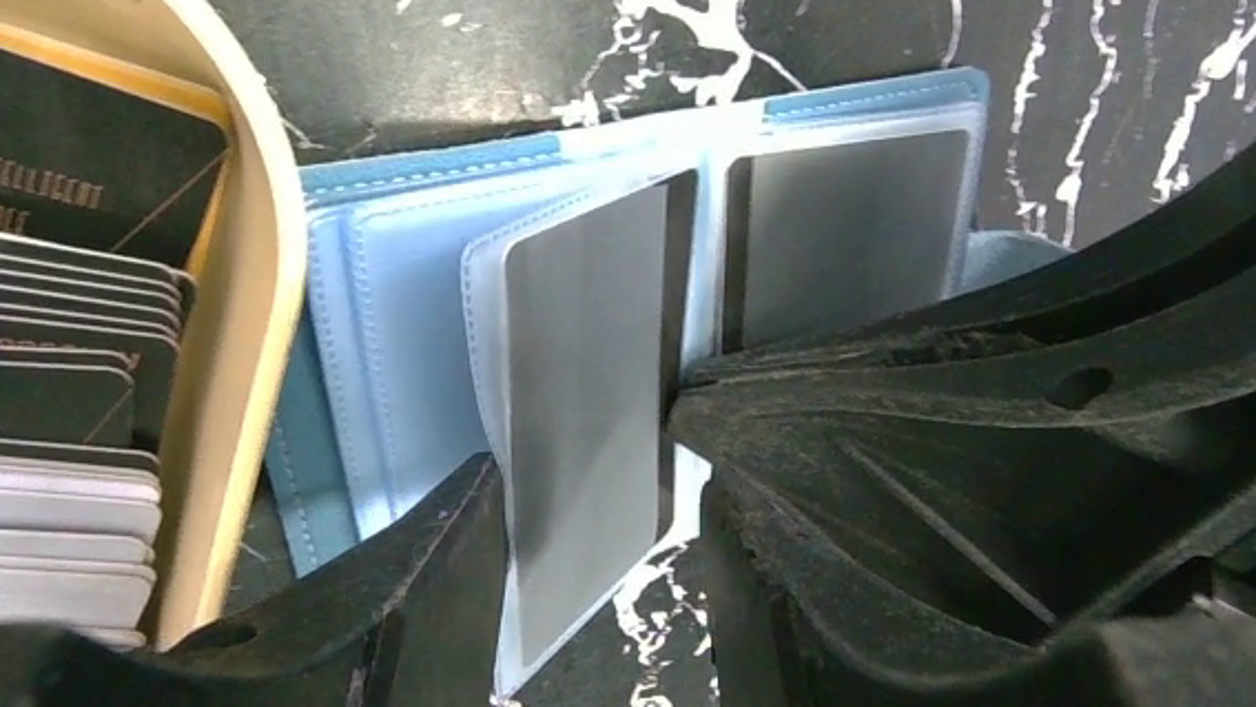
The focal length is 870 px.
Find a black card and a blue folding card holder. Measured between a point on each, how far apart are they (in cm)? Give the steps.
Black card: at (40, 151), depth ~ 10.4 cm
Blue folding card holder: at (519, 293), depth ~ 14.8 cm
Difference in the image plane ~ 5.5 cm
Depth difference = 14.8 - 10.4 = 4.4 cm
Straight-line distance = sqrt(difference in the image plane**2 + depth difference**2) = sqrt(5.5**2 + 4.4**2) = 7.0 cm
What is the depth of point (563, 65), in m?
0.147
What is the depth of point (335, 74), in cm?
13.1
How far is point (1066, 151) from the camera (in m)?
0.214
